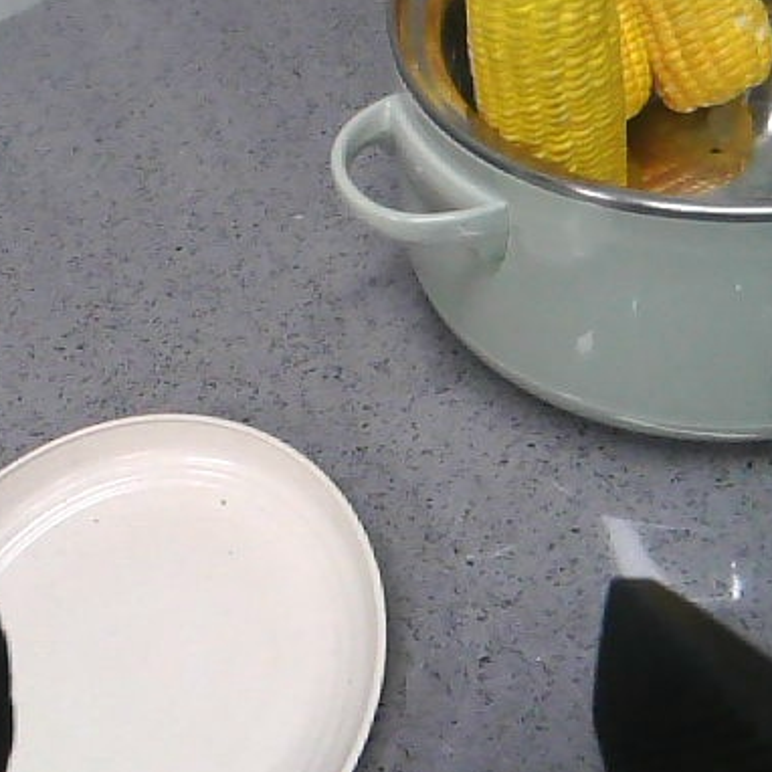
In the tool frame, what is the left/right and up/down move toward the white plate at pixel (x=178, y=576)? left: 4.4 centimetres / down: 13.7 centimetres
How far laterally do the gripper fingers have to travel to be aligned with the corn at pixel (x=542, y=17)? right: 7.4 centimetres
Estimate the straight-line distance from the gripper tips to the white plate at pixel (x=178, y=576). 28.2 centimetres
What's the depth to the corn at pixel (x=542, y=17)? 29.6 centimetres
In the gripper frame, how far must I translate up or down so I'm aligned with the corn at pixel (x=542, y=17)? up: 6.9 centimetres
